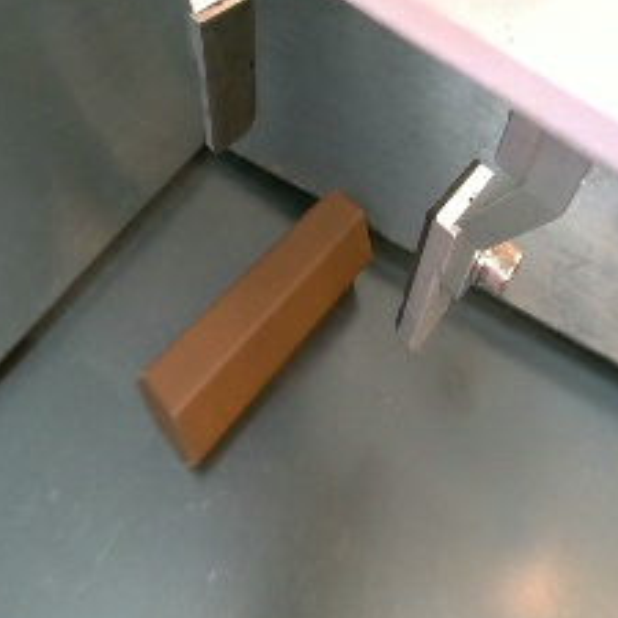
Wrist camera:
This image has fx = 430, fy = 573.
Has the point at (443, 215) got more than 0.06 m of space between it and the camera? Yes
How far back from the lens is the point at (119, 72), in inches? 7.6 in
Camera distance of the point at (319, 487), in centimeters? 15.4 cm
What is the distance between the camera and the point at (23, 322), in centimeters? 16.1 cm
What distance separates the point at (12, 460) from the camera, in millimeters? 146 mm
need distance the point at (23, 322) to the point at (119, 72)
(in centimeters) 9.5 cm
